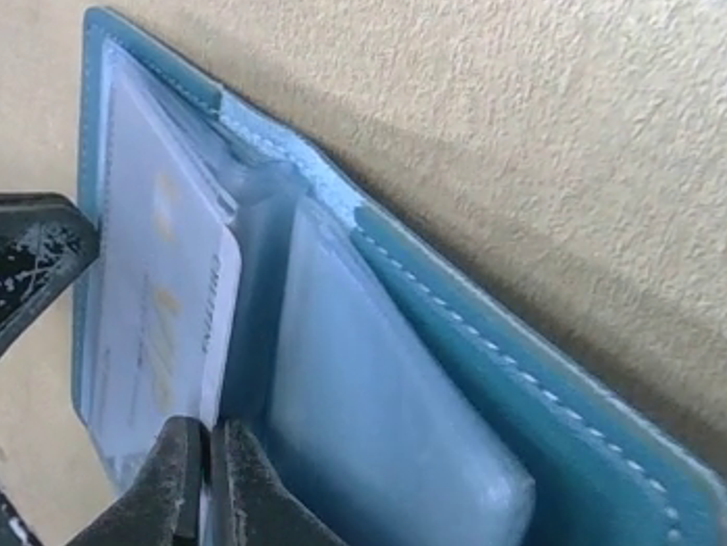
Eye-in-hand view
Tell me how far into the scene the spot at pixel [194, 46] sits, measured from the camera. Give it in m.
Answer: approx. 0.161 m
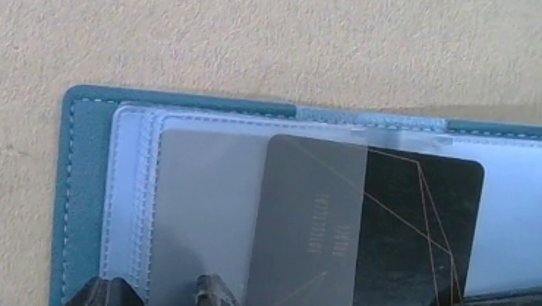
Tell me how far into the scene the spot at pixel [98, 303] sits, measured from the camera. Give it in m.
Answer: approx. 0.116 m
